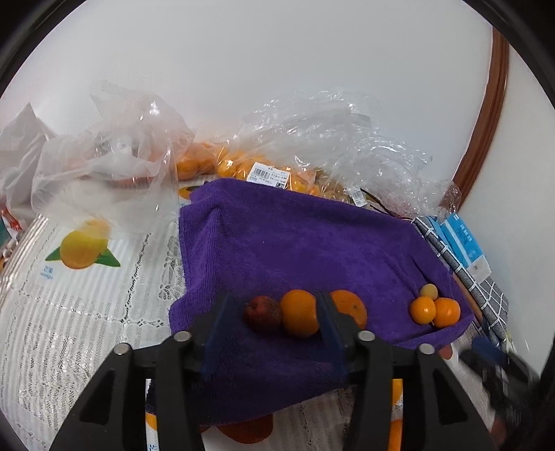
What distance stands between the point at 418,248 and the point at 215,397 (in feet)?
1.15

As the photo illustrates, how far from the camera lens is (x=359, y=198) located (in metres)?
0.34

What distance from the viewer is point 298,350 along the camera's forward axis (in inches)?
5.28

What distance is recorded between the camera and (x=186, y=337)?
74 mm

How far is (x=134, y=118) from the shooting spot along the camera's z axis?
0.434 feet

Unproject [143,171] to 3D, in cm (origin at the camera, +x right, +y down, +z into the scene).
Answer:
(-11.7, -6.2, 15.9)

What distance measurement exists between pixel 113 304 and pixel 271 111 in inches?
14.36

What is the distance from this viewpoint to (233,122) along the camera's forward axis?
0.33 metres

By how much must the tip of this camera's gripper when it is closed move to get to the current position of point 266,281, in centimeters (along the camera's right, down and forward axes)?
(-0.6, -0.1, 4.3)

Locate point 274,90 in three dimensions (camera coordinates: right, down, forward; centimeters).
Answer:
(0.0, -26.7, 31.2)

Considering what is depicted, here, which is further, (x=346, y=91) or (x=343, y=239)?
(x=346, y=91)

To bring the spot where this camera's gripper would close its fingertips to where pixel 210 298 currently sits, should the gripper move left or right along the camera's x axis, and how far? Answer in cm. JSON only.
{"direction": "left", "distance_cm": 3.8}

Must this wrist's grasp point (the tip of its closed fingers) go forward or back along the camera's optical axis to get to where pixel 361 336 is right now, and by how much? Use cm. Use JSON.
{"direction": "back", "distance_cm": 5.7}

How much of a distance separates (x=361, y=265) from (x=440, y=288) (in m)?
0.14

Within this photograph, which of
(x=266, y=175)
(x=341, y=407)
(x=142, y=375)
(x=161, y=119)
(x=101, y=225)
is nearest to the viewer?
(x=142, y=375)

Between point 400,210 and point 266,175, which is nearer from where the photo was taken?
point 266,175

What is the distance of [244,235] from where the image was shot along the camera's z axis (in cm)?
20.7

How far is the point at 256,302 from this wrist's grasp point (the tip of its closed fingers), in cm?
1.6

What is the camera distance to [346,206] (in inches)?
11.37

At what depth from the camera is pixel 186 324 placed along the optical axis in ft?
0.37

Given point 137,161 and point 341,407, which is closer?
point 341,407

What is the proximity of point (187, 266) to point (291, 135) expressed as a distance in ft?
0.97

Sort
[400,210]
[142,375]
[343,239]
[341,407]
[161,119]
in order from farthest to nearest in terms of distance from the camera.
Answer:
1. [400,210]
2. [343,239]
3. [161,119]
4. [341,407]
5. [142,375]

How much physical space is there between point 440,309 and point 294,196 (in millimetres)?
229

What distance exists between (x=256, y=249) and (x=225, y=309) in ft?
0.34

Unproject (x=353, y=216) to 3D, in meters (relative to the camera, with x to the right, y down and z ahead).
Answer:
(0.116, -0.035, 0.295)

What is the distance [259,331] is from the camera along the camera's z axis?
13.2 cm
